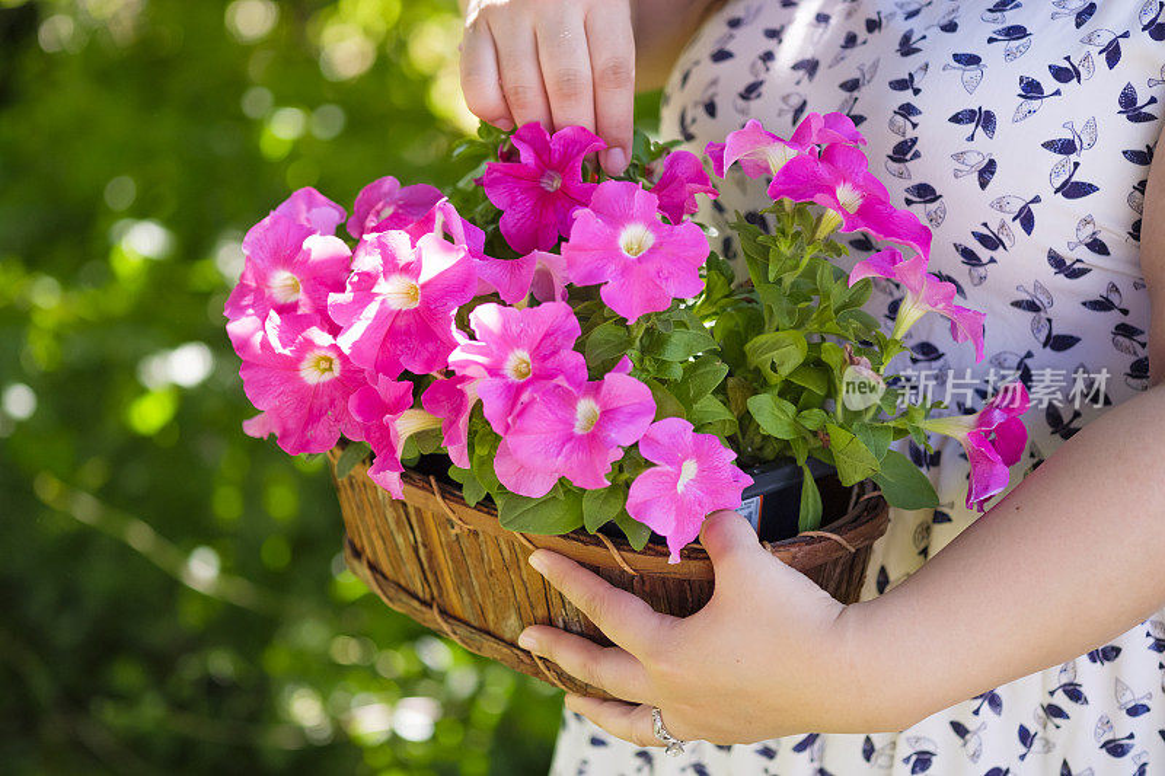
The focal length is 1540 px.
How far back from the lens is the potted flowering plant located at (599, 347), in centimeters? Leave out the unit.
71.2
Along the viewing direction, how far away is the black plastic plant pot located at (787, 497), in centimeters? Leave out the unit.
75.7
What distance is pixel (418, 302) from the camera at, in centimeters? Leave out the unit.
70.1
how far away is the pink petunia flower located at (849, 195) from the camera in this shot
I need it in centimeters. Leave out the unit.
72.9
